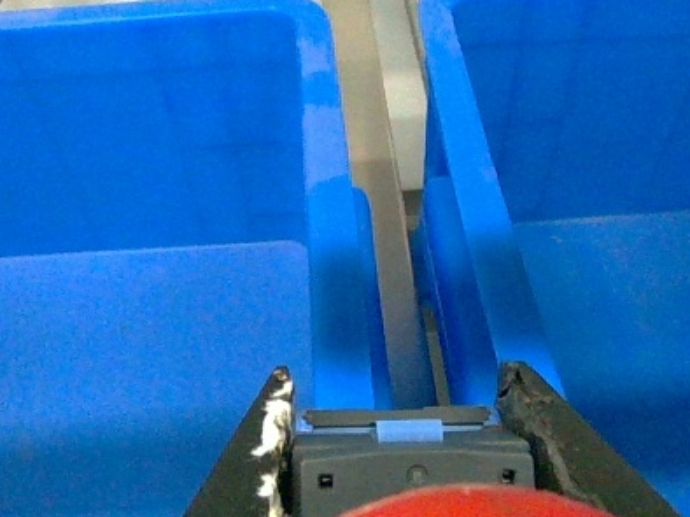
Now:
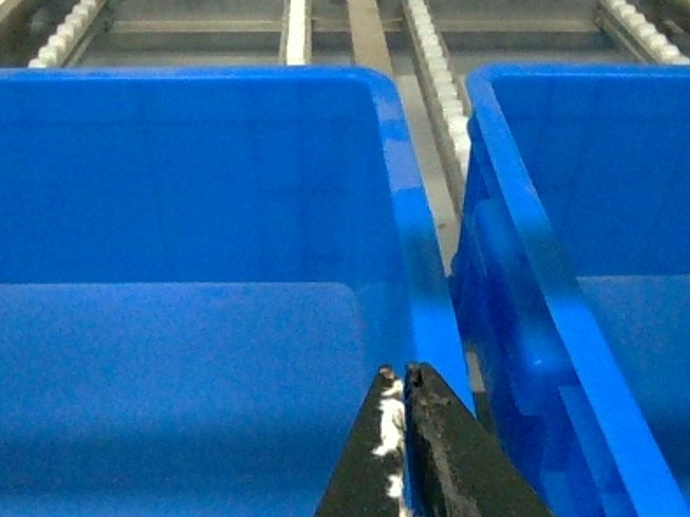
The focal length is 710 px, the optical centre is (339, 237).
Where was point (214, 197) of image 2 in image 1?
[129, 159]
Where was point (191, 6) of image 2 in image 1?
out of view
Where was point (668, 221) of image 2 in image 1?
[675, 154]
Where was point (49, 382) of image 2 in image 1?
out of view
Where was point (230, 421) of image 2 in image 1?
[165, 421]
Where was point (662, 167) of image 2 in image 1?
[670, 93]
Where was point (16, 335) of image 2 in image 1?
out of view
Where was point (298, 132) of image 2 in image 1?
[217, 80]
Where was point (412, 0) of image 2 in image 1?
out of view
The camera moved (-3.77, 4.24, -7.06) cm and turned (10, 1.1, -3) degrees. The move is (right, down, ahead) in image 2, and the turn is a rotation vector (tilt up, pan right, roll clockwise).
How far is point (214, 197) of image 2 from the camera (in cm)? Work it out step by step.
Match in image 1: (129, 159)
Lens distortion: small
Without the rotation = (129, 159) rotated by (-10, -1.1, 3) degrees = (116, 272)
Parallax in x = 116 - 214 = -98 px
Pixels from centre = 116 - 339 = -223 px
Depth = (focal length * move right - pixels from centre * move ahead) / parallax = (710 * (-3.77) - (-223) * (-7.06)) / (-98) = (-2676.7 - 1574.38) / (-98) = -4251.08 / (-98) = 43.4 cm
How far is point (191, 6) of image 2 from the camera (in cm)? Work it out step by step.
Match in image 1: out of view, so can't triangulate
Depth by eye ~ 98.0 cm
